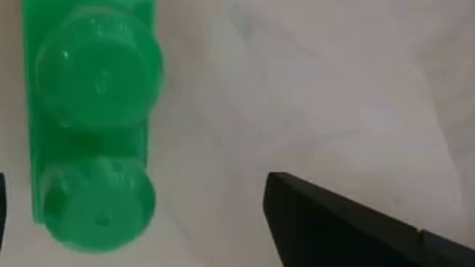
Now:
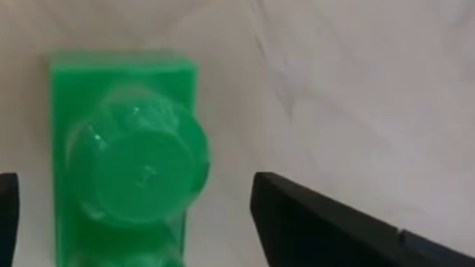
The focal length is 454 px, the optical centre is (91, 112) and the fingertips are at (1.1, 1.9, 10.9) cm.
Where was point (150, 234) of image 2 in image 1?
[113, 138]
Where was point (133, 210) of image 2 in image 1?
[96, 115]
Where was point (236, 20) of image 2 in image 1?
out of view
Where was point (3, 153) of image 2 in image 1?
out of view
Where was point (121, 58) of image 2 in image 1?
out of view
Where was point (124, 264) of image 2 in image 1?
[88, 165]
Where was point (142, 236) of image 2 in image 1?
[105, 141]
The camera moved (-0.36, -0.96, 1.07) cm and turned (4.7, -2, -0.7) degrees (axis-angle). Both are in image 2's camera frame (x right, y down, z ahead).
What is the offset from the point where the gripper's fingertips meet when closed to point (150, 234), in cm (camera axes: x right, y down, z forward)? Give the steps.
Match in image 1: (113, 138)
Lens distortion: small
With the camera's turn undone = (113, 138) rotated by (-4.7, 2, 0.7) degrees = (129, 176)
Shift in y = 176 - 234 = -58 px
Pixels from centre = 176 - 112 = 64 px
Depth = (focal length × move down - pixels from centre × move ahead) / shift = (454 × (-0.96) - 64 × 1.07) / (-58) = (-435.84 - 68.48) / (-58) = -504.32 / (-58) = 8.7 cm
Right of the camera = (x - centre x) × depth / focal length = (150 - 91) × 8.7 / 454 = 1.1 cm
Down from the camera = (y - centre y) × depth / focal length = (234 - 112) × 8.7 / 454 = 2.3 cm
From the fingertips = (right, down, depth) - fingertips = (1.1, 2.3, 8.7) - (1.1, 1.9, 10.9) = (0.0, 0.4, -2.2) cm
Between the fingers? yes
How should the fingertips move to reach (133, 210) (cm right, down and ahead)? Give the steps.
Match in image 1: (96, 115)
Lens distortion: small
With the camera's turn undone = (96, 115) rotated by (-4.7, 2, 0.7) degrees = (112, 153)
Shift in y = 153 - 210 = -57 px
Pixels from centre = 153 - 112 = 41 px
Depth = (focal length × move down - pixels from centre × move ahead) / shift = (454 × (-0.96) - 41 × 1.07) / (-57) = (-435.84 - 43.87) / (-57) = -479.71 / (-57) = 8.4 cm
Right of the camera = (x - centre x) × depth / focal length = (133 - 91) × 8.4 / 454 = 0.8 cm
Down from the camera = (y - centre y) × depth / focal length = (210 - 112) × 8.4 / 454 = 1.8 cm
From the fingertips = (right, down, depth) - fingertips = (0.8, 1.8, 8.4) - (1.1, 1.9, 10.9) = (-0.3, -0.1, -2.5) cm
Between the fingers? yes
